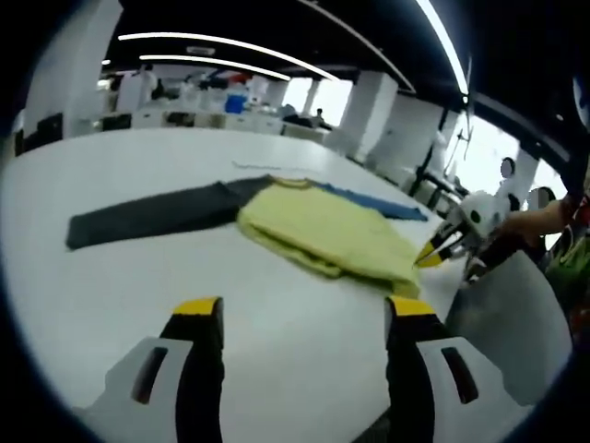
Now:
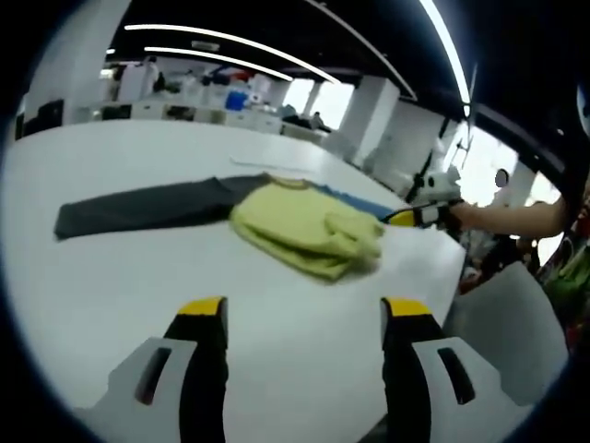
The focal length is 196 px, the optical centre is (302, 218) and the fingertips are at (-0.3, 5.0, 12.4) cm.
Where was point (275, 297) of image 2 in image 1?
[282, 295]
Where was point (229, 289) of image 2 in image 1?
[232, 289]
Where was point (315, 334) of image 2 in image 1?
[322, 331]
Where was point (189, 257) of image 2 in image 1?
[198, 259]
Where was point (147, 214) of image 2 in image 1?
[155, 221]
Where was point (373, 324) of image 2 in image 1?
[377, 321]
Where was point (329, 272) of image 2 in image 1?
[334, 270]
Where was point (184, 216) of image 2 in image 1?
[191, 221]
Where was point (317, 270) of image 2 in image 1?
[323, 268]
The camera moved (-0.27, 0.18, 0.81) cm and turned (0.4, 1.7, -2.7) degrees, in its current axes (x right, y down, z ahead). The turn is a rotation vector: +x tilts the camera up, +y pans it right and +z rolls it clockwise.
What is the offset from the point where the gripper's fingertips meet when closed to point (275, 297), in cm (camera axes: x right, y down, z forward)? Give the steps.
In image 1: (282, 295)
Lens distortion: small
With the camera's turn undone = (282, 295) rotated by (-0.4, -1.7, 2.7) degrees = (272, 296)
Parallax in x = 272 - 275 = -3 px, too small to triangulate
Estimated depth ≈ 19.8 cm
Right of the camera ≈ -2.9 cm
Down from the camera ≈ 8.6 cm
Offset = (right, down, depth) - fingertips = (-2.9, 8.6, 19.8) - (-0.3, 5.0, 12.4) = (-2.6, 3.6, 7.4) cm
Between the fingers? no
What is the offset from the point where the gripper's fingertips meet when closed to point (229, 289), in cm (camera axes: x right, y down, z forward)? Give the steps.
In image 1: (232, 289)
Lens distortion: small
With the camera's turn undone = (232, 289) rotated by (-0.4, -1.7, 2.7) degrees = (222, 288)
Parallax in x = 222 - 229 = -7 px, too small to triangulate
Estimated depth ≈ 18.4 cm
Right of the camera ≈ -7.6 cm
Down from the camera ≈ 7.4 cm
Offset = (right, down, depth) - fingertips = (-7.6, 7.4, 18.4) - (-0.3, 5.0, 12.4) = (-7.3, 2.4, 6.0) cm
Between the fingers? no
